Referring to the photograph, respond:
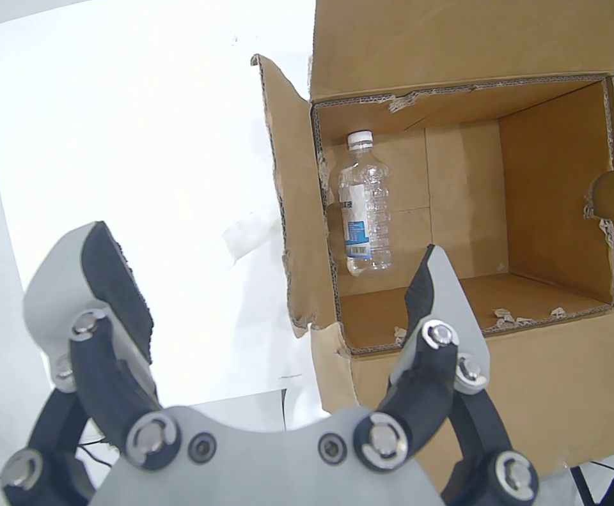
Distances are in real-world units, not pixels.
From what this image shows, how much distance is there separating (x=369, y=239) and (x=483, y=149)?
0.751 ft

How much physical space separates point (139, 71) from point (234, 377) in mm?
454

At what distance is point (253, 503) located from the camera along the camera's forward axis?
56 mm

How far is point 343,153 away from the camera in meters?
0.424

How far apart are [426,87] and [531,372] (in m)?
0.276

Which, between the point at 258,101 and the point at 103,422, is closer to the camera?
the point at 103,422

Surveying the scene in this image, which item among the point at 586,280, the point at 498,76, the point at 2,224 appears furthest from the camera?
the point at 2,224

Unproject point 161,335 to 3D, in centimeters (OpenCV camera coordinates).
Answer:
(-21.0, 12.0, 42.8)

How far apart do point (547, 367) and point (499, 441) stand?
285 mm

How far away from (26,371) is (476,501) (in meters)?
1.428

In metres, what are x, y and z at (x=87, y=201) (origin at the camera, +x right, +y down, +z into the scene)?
(-0.306, -0.071, 0.386)

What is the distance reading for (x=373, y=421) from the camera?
0.220 ft

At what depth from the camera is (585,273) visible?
0.355 m

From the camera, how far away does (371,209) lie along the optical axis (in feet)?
1.260

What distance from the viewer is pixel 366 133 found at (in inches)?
14.98

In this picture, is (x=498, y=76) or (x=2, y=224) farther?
(x=2, y=224)

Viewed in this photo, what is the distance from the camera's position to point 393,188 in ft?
1.454

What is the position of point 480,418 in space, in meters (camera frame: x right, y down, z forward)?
(0.047, 0.045, 0.088)

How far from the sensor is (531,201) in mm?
416

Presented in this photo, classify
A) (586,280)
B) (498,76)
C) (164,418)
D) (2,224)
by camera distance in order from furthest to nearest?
1. (2,224)
2. (586,280)
3. (498,76)
4. (164,418)

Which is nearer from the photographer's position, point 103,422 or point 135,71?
point 103,422

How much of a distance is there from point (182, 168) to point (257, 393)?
0.371 meters

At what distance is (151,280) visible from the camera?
0.415 m
